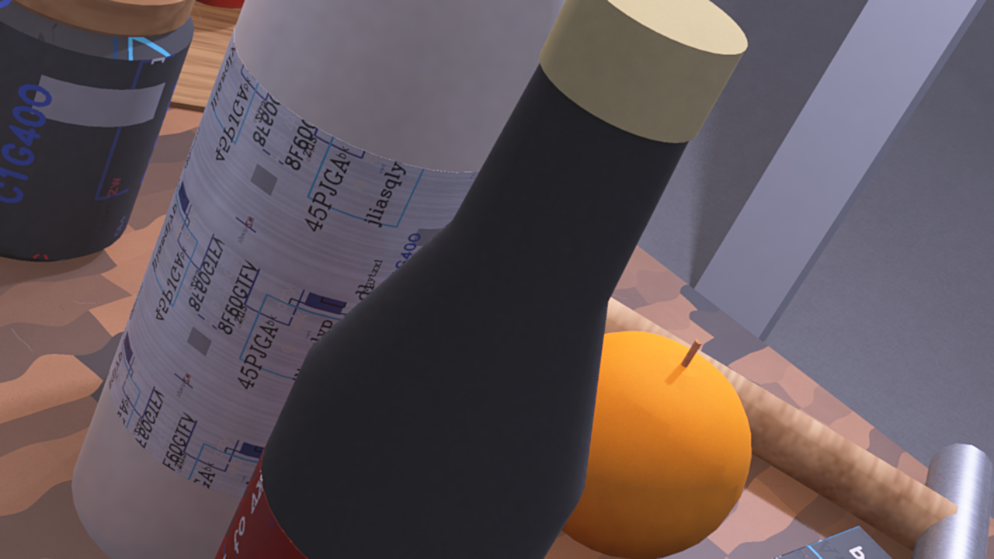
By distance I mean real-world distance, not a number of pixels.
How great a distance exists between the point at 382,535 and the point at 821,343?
75.87 inches

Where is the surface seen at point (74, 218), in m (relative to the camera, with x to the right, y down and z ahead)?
(-0.141, -0.020, 0.487)

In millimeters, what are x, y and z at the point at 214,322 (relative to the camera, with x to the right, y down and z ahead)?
(-70, 11, 363)

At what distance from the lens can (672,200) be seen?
2310 millimetres

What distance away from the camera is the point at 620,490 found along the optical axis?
45.8 centimetres

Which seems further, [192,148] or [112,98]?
[112,98]

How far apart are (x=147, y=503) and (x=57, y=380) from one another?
3.20 inches

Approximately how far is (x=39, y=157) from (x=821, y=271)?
1.98 metres

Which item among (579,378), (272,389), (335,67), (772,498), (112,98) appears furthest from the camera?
(772,498)

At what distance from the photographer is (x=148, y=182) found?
56.7 cm

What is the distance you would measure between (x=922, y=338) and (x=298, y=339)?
80.80 inches

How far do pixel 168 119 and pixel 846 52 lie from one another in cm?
138.9

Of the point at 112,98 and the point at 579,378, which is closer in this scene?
the point at 579,378

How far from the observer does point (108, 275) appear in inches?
20.05

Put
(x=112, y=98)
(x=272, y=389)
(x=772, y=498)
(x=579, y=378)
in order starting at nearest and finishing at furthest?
1. (x=579, y=378)
2. (x=272, y=389)
3. (x=112, y=98)
4. (x=772, y=498)

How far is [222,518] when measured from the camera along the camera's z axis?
0.39 meters

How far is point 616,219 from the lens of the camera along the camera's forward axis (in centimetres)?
24.4

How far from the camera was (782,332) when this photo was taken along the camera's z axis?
2099mm

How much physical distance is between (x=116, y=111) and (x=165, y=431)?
0.13 m

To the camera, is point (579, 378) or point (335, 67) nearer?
point (579, 378)

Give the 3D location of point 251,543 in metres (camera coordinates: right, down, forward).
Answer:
(-0.047, 0.051, 0.283)

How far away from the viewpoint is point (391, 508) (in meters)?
0.26

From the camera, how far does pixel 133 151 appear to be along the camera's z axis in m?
0.49
